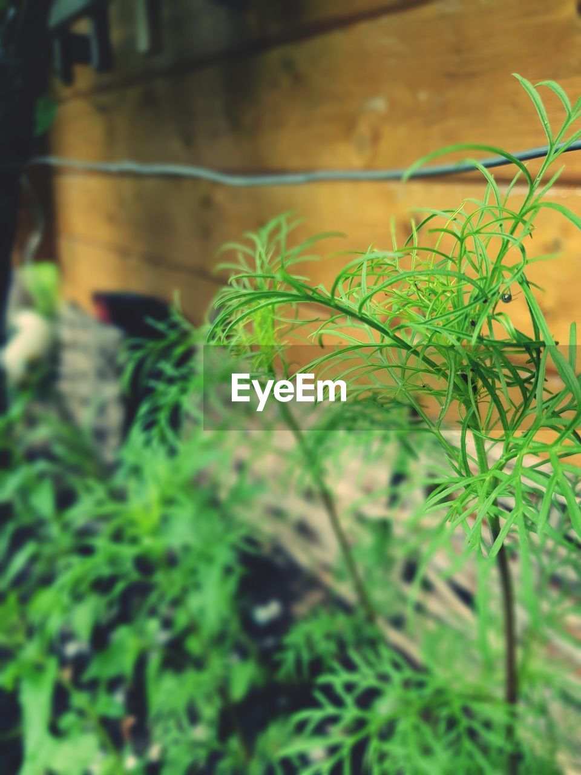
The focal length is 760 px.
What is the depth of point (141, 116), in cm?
89.3
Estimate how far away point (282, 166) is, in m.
0.731
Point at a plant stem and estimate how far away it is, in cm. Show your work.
Location: (331, 515)
Opposite edges: (285, 404), (375, 620)
Size in pixels = sqrt((375 - 285)^2 + (620 - 404)^2) = 234 px
Physical size: about 20.0 cm
Distance = focal length * physical size / size in pixels = 760 * 20.0 / 234 = 65.0 cm
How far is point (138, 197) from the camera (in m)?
0.929
